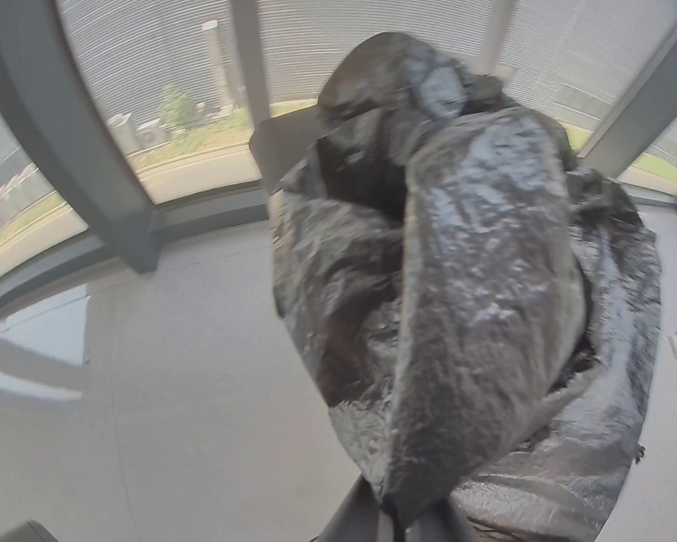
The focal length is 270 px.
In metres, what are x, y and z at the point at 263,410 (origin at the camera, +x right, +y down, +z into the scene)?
(-0.165, 0.281, 0.511)

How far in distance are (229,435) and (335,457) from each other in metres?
0.23

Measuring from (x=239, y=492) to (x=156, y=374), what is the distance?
319mm

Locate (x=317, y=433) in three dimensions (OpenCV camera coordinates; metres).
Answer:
(-0.053, 0.325, 0.487)

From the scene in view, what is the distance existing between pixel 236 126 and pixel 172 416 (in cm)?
66.3

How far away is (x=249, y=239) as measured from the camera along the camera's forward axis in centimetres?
71.9

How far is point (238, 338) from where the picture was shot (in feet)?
1.93

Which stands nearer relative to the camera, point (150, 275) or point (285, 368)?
point (285, 368)

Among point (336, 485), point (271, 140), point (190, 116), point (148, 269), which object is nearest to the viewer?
point (271, 140)

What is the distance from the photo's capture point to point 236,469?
45.0cm

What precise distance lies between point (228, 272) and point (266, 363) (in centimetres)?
25.2

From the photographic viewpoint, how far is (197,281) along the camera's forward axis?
66.0 cm

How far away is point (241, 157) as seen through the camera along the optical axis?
2.241 ft

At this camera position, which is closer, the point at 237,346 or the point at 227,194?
the point at 237,346

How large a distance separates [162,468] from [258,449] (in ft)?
0.76

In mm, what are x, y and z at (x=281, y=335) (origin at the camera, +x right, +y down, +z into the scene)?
(-131, 142, 593)

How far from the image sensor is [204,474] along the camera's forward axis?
0.44 metres

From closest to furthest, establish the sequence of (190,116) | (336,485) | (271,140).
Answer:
1. (271,140)
2. (336,485)
3. (190,116)

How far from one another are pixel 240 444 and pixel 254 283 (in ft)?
1.19

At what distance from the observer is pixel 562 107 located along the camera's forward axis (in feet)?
1.94

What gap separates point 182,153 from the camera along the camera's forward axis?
627 millimetres

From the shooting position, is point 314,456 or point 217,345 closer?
point 314,456

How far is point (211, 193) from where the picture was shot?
719 mm
